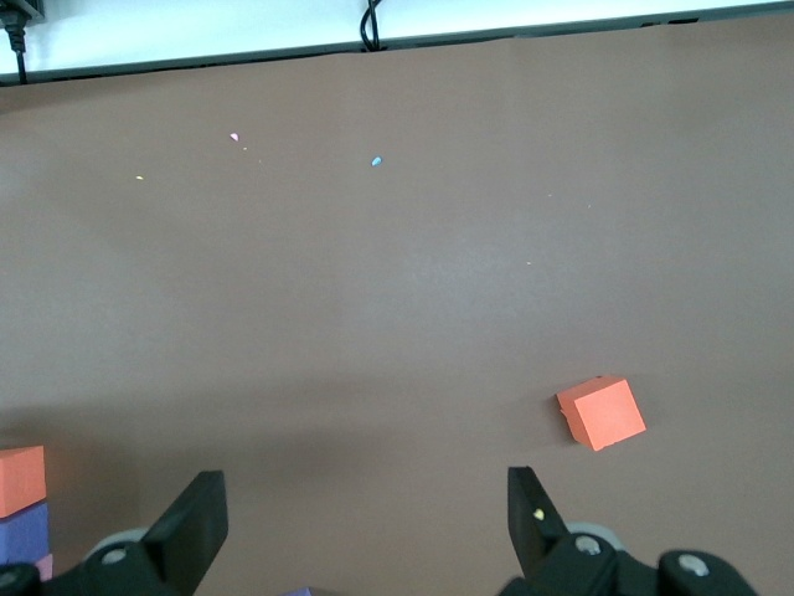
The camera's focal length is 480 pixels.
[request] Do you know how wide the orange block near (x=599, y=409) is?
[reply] 7.6 cm
